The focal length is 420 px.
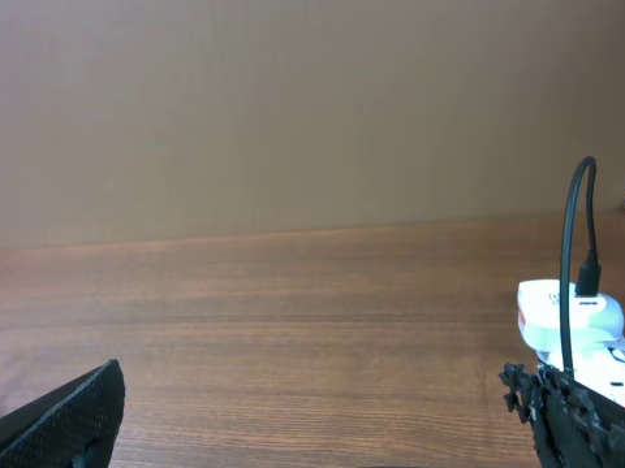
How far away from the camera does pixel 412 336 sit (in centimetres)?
39.3

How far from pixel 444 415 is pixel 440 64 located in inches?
16.35

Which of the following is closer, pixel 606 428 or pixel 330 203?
pixel 606 428

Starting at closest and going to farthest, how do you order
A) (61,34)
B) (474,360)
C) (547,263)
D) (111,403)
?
1. (111,403)
2. (474,360)
3. (547,263)
4. (61,34)

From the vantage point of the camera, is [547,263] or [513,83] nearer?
[547,263]

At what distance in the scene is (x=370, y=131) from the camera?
57.7 centimetres

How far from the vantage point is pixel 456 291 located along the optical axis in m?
0.445

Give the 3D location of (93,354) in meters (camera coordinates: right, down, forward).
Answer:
(-0.228, 0.126, 0.447)

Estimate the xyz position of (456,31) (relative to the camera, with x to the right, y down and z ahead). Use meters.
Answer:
(0.176, -0.247, 0.505)

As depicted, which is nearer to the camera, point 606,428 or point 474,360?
point 606,428

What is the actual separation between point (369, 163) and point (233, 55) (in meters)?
0.233

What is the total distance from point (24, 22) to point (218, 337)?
20.72 inches

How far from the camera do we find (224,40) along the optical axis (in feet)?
1.831

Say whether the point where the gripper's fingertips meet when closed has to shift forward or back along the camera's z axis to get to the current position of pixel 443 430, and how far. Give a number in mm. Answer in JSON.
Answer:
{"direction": "forward", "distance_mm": 200}

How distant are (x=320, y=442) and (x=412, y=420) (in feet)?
0.225

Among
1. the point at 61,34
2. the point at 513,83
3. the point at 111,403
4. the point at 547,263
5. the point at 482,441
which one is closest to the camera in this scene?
the point at 111,403

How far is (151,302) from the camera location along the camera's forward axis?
52.8 cm

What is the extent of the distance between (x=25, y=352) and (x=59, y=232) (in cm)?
33.5

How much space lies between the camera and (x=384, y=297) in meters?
0.459

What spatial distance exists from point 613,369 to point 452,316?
144mm

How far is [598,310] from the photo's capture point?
30.4cm

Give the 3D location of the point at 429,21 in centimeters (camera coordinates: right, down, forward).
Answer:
(14.2, -25.9, 50.6)

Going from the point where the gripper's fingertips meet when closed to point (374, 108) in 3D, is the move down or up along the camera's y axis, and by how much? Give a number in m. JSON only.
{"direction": "up", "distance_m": 0.203}

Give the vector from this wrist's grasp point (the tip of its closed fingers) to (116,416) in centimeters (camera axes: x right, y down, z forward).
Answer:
(-4.6, 0.6, -0.1)

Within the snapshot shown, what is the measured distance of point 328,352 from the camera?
0.391 m

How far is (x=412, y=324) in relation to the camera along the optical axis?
0.409 meters

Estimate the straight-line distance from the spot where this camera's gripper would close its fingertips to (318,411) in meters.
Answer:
0.258
